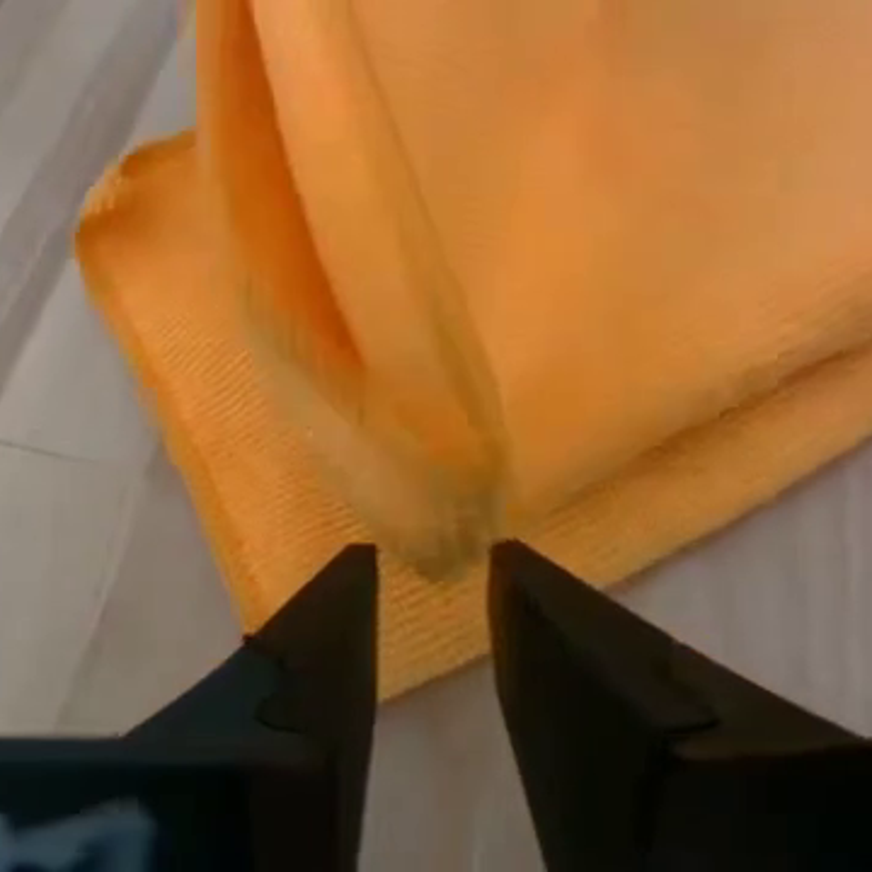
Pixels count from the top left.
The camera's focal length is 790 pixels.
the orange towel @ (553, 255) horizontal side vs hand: right
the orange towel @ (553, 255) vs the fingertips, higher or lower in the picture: higher
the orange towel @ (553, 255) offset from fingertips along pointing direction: 2.0 in
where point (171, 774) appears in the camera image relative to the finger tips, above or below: below
